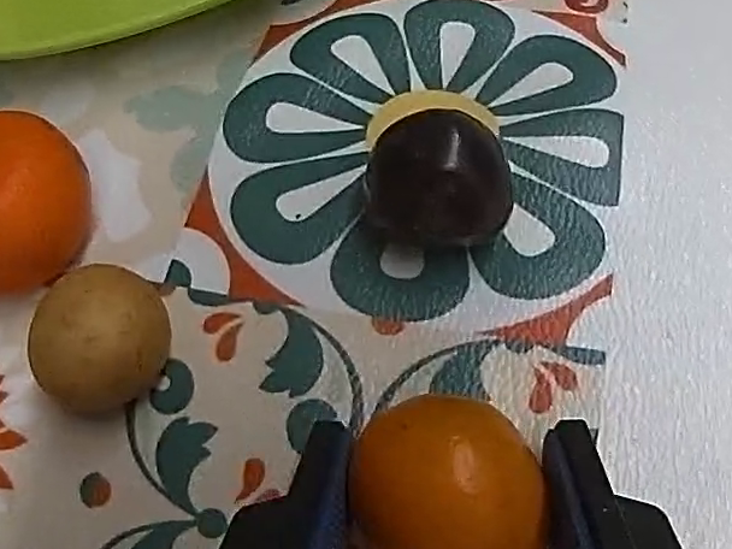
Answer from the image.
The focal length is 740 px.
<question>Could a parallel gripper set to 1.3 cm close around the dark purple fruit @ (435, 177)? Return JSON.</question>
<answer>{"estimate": false}</answer>
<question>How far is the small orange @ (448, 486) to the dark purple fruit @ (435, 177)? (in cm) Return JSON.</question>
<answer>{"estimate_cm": 5.7}</answer>
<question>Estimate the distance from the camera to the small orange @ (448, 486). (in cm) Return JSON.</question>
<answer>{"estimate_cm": 10.2}</answer>
